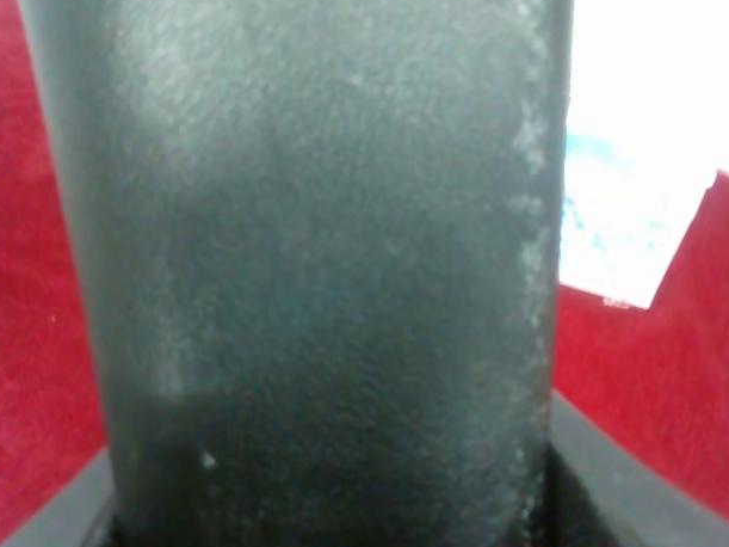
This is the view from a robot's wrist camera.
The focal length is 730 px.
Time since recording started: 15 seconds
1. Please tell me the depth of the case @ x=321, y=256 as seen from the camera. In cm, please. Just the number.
8.0
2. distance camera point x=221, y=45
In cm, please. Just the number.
7.4
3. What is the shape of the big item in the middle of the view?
It looks roughly rectangular, with long, nearly straight sides that narrow slightly toward the bottom.
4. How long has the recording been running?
15 seconds
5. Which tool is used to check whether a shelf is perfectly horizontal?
A spirit level
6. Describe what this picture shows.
A dark, grainy-textured object fills the middle of a blurry close-up, with a red surface behind it and a white item with blue marks at the upper right.
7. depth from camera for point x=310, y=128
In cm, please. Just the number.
7.6
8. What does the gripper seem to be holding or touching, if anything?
Apparently a dark, textured object
